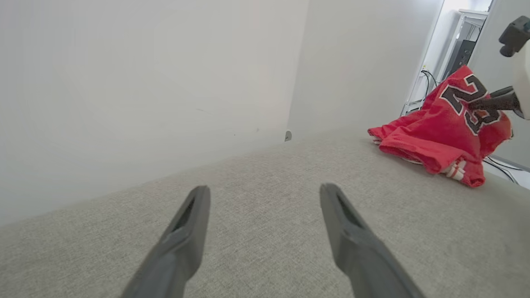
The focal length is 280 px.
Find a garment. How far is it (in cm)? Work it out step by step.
Location: (446, 135)
Edges: (423, 104), (480, 185)
Size in pixels = sqrt((480 - 423)^2 + (185 - 104)^2) = 99 px
Actual size ≈ 14.3 cm
Depth = focal length * actual size / size in pixels = 280 * 14.3 / 99 = 40.4 cm
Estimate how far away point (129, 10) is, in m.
0.353
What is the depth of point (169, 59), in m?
0.418
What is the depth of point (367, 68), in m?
0.878
